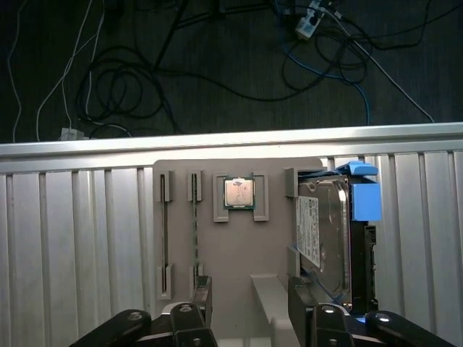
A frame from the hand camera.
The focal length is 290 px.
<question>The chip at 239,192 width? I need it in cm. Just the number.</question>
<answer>3.6</answer>
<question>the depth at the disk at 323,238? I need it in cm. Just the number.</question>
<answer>24.1</answer>
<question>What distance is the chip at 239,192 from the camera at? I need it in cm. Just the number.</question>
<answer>33.5</answer>
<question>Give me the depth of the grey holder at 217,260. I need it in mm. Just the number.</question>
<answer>343</answer>
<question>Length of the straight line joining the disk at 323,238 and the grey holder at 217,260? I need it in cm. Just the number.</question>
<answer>14.7</answer>
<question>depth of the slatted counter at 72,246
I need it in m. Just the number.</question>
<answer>0.344</answer>
